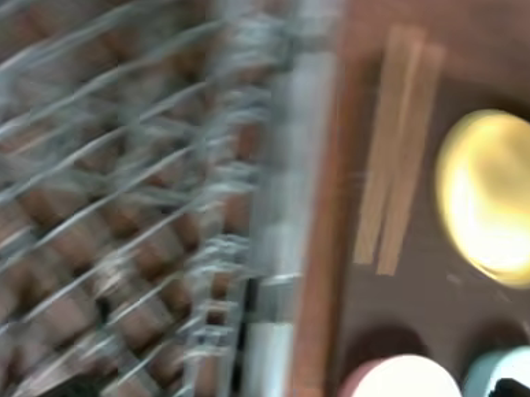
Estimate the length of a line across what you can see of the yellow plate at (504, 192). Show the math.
Physical size ≈ 19.0 cm
Edge pixels: (505, 112), (505, 284)
Size in the image = 284 - 112 = 172 px
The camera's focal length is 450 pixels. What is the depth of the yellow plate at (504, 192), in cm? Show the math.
Distance from the camera = focal length × physical size / size in the image = 450 × 19.0 / 172 = 49.7 cm
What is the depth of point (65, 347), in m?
0.322
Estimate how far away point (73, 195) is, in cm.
32.7
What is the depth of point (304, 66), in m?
0.312
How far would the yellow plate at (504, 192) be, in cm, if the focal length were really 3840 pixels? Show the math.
Distance from the camera = focal length × physical size / size in the image = 3840 × 19.0 / 172 = 424.2 cm
